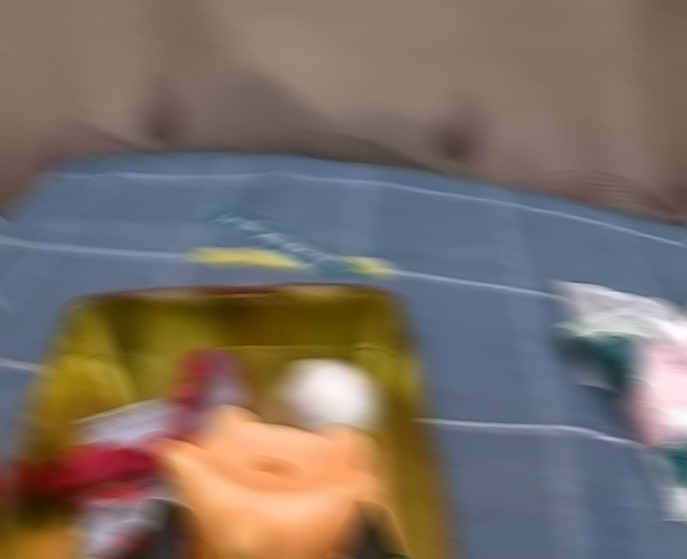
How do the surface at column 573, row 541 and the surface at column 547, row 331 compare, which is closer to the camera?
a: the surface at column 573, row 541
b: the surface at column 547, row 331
a

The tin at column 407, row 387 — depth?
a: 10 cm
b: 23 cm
b

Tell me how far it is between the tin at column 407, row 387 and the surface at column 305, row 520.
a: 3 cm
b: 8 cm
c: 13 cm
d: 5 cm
c

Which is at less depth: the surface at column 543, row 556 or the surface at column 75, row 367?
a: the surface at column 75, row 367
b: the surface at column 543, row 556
b

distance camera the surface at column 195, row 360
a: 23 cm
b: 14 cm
a

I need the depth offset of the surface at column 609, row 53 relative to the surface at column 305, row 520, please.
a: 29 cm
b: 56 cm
a

